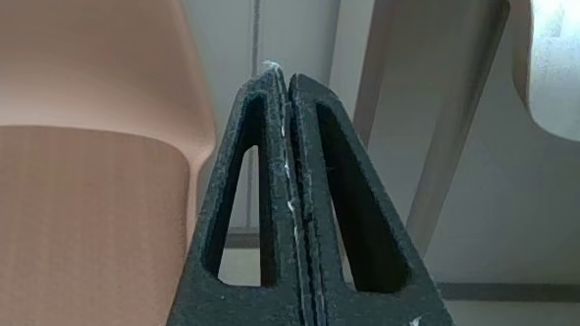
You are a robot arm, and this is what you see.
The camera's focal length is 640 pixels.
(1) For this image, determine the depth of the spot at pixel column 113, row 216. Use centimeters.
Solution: 53.4
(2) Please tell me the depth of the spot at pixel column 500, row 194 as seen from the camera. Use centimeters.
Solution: 87.0
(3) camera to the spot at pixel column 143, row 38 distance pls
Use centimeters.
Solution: 55.8
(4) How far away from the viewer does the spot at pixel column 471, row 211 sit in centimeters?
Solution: 88.9
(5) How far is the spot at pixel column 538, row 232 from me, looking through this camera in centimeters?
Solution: 93.3
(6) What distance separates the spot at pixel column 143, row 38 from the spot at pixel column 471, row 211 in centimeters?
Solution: 52.8
